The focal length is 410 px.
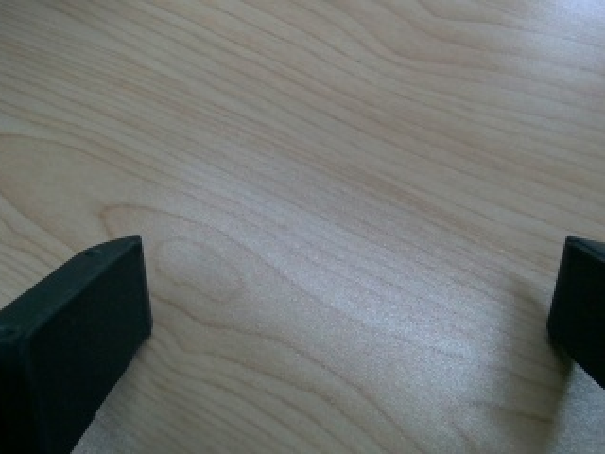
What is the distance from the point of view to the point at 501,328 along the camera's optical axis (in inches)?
3.83

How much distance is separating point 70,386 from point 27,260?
0.062 meters

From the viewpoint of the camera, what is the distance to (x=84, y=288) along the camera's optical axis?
0.065m

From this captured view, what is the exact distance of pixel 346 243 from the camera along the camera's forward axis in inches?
4.26

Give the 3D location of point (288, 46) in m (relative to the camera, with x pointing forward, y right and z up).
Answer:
(0.141, -0.005, 0.062)

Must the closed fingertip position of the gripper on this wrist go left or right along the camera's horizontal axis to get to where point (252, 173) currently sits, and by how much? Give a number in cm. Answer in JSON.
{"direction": "left", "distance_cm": 2.6}

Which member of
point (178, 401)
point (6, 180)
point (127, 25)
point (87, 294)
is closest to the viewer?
point (87, 294)

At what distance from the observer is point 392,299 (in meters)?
0.101

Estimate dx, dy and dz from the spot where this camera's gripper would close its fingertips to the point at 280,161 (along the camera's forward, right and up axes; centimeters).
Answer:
(0.8, -1.7, 2.8)

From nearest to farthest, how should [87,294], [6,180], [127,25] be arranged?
[87,294]
[6,180]
[127,25]

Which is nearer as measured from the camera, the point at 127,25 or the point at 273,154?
the point at 273,154

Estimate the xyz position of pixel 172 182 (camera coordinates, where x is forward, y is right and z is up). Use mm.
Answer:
(118, -37, 13)

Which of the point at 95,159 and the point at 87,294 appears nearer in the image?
the point at 87,294

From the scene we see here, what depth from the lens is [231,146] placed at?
123 mm

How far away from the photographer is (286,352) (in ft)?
0.318

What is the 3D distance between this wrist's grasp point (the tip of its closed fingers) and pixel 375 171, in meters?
0.027

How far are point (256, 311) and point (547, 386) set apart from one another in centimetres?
7.0

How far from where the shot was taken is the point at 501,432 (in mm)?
88

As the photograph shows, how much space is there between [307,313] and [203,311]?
2.6 cm

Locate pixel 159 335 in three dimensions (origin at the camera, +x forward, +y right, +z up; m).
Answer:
(0.100, -0.035, -0.026)

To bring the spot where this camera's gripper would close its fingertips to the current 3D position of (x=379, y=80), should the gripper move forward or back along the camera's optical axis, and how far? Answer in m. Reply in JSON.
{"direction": "forward", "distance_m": 0.021}

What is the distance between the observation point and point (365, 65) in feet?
0.446

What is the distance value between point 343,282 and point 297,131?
0.162 ft

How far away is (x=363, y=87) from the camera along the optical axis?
132 millimetres

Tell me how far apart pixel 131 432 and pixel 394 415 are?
0.058m

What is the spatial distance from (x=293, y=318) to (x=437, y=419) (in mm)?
39

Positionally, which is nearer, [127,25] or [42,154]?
[42,154]
